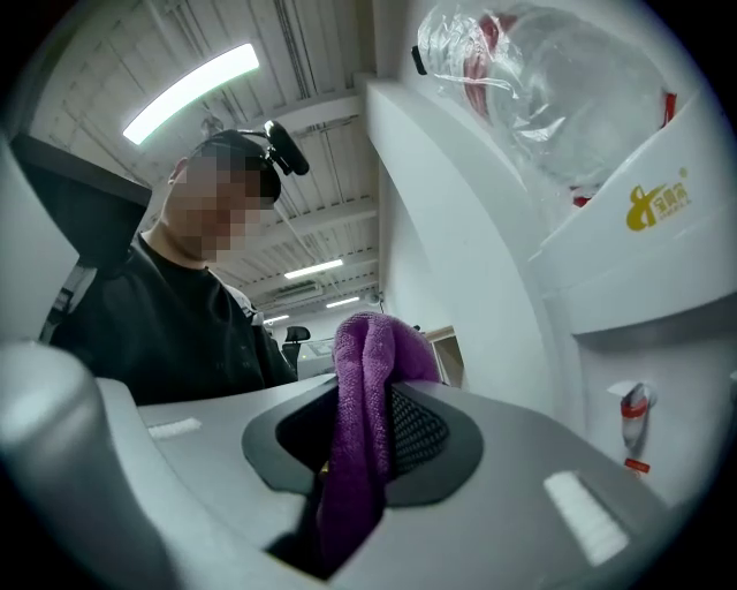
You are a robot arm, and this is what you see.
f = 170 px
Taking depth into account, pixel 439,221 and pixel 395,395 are 76.6 cm apart.
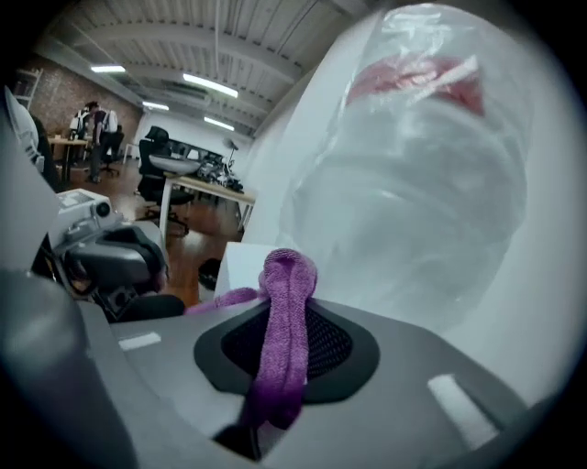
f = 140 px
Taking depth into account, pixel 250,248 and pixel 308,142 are 45.6 cm apart.
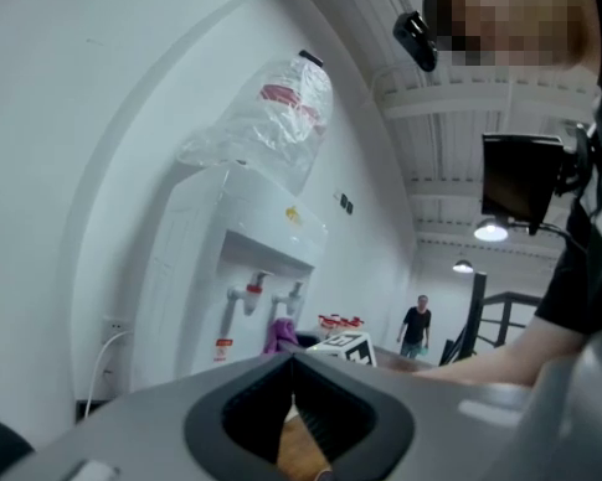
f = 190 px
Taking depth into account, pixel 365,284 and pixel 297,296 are 172.1 cm apart.
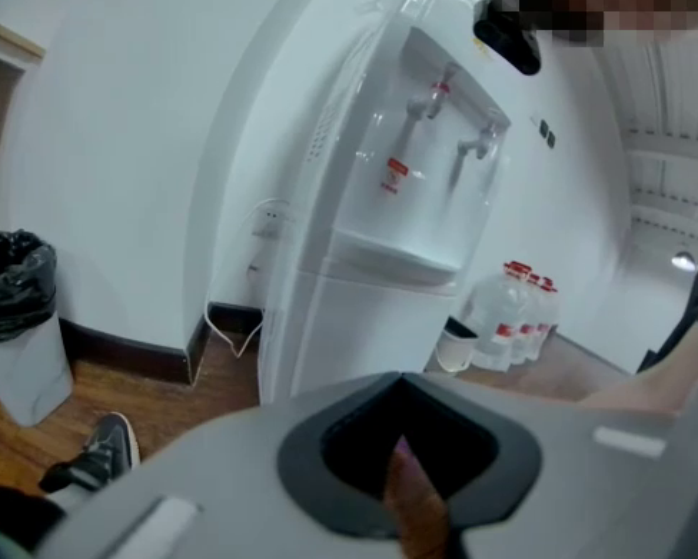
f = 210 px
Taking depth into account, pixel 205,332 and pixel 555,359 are 197.5 cm apart.
